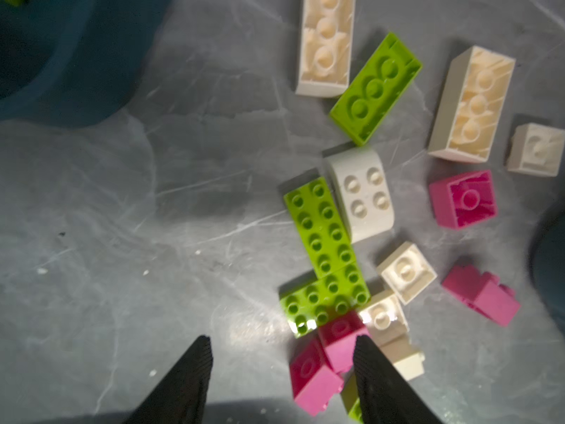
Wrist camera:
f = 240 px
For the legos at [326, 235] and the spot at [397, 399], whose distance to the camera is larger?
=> the legos at [326, 235]
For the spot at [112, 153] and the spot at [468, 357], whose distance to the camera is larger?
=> the spot at [468, 357]
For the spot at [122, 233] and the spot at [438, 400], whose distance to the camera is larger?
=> the spot at [438, 400]
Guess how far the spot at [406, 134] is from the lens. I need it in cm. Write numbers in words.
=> eighteen centimetres
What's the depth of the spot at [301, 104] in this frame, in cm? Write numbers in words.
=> seventeen centimetres
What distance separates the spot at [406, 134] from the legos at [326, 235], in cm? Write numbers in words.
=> nine centimetres
